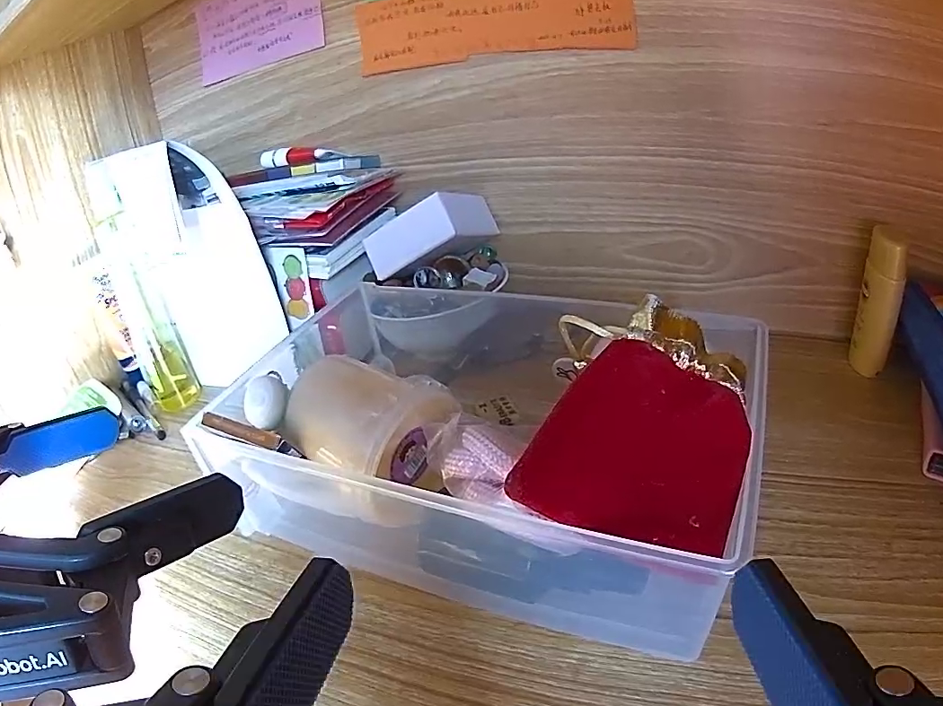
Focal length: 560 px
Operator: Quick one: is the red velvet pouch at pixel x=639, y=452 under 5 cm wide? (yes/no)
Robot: no
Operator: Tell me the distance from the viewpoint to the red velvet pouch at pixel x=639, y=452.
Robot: 0.184 m
